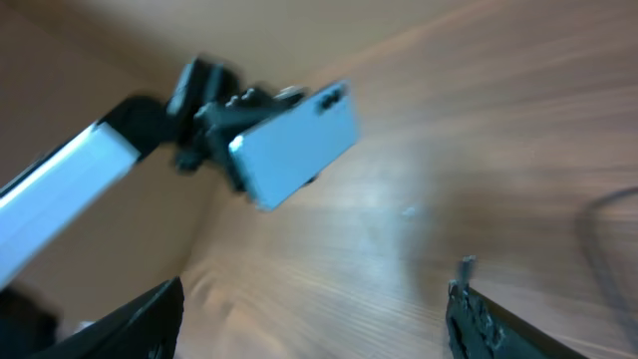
the phone located at (286, 149) from gripper fingertips: 202mm.
